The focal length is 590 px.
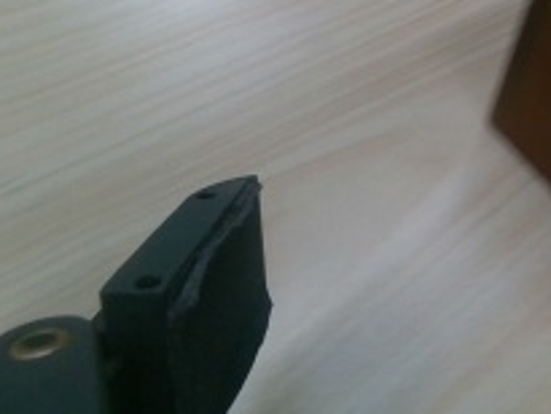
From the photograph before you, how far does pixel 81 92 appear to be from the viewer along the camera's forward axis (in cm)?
18.4

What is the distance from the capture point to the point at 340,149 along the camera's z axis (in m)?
0.168

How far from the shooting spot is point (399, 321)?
0.460 feet

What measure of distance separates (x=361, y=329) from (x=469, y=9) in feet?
0.408

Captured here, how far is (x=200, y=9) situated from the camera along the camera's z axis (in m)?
0.201

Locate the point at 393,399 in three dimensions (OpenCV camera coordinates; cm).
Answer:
(2.7, 4.3, 13.1)

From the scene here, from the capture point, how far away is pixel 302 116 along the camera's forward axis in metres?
0.175

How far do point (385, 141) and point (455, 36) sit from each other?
5.3 cm

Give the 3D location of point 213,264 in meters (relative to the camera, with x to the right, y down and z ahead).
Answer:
(-0.008, 0.007, 0.080)

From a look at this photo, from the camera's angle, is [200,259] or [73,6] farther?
[73,6]

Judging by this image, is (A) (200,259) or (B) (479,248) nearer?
(A) (200,259)

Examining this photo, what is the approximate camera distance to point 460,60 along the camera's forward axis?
18.4cm

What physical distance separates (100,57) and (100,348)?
0.139 meters

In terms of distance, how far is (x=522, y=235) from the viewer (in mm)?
149

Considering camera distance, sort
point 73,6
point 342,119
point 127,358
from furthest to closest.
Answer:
point 73,6, point 342,119, point 127,358

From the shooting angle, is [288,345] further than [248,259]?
Yes

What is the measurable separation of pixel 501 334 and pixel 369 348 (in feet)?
0.106

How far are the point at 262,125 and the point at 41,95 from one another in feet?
0.211

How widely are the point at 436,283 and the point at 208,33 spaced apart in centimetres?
11.0

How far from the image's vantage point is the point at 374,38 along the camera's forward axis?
0.191 m

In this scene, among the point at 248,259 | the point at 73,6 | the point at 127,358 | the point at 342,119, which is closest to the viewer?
the point at 127,358

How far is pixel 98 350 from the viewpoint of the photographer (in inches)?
2.75

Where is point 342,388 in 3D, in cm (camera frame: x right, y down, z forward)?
(1.6, 4.1, 13.3)
